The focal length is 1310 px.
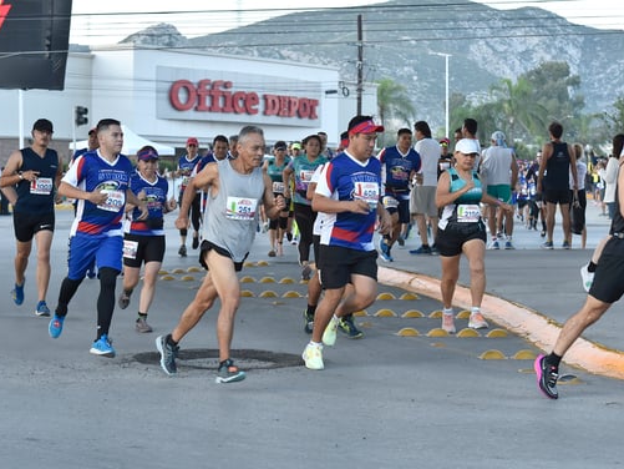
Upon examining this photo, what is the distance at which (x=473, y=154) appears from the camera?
37.3 feet

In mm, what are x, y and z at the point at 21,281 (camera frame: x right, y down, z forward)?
(-3012, 485, 13576)

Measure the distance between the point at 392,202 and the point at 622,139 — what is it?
3.09 m

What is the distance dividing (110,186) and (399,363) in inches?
109

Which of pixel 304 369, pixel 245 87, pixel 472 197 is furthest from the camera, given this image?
pixel 245 87

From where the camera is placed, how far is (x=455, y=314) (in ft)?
43.2

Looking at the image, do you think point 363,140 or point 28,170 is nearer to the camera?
point 363,140

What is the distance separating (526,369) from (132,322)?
4.35 m

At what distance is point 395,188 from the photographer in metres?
18.0

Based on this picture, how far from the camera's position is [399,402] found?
8338 mm

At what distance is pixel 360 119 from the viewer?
10.1 m

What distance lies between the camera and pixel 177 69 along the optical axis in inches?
2775

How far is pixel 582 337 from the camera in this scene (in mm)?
10554

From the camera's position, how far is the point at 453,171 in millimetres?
11512

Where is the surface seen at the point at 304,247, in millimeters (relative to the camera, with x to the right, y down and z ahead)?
(-94, 165, 16500)

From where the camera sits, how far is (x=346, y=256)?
988cm

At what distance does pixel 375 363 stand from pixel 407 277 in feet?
19.7

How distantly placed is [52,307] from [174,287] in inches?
95.0

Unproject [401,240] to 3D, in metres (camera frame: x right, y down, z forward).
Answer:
(1.50, 0.09, 21.90)

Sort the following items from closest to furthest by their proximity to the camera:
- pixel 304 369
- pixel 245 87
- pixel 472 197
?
1. pixel 304 369
2. pixel 472 197
3. pixel 245 87

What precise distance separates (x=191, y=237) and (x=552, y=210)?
29.7 ft

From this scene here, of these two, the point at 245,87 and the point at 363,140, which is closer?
the point at 363,140
